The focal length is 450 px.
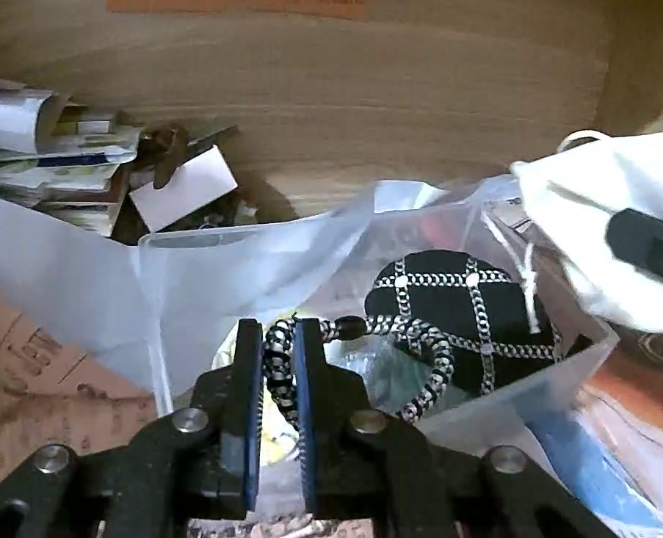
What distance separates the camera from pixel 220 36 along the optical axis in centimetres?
30.3

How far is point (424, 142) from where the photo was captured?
1.371 feet

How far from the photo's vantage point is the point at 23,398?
0.22 metres

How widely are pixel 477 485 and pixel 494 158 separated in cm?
44.2

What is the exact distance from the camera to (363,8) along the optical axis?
32.0 cm

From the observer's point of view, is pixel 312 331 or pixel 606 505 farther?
pixel 606 505

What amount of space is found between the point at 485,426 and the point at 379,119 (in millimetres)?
277

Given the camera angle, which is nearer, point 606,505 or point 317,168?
point 606,505

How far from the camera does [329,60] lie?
0.34m

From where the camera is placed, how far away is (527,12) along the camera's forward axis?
35.6 cm

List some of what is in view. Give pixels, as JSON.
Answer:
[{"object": "braided cord", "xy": [418, 370]}, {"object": "clear bin", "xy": [517, 392]}]

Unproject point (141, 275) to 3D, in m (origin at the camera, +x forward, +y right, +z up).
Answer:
(0.286, -0.128, -0.006)

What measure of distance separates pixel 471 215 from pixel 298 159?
158 mm

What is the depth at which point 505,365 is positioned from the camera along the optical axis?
25.3 centimetres

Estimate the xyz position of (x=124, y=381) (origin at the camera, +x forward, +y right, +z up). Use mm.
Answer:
(223, -111, -64)

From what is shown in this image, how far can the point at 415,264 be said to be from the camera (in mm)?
293

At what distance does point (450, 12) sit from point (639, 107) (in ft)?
0.81

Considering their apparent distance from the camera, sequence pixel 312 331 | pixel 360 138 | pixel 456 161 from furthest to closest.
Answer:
pixel 456 161, pixel 360 138, pixel 312 331
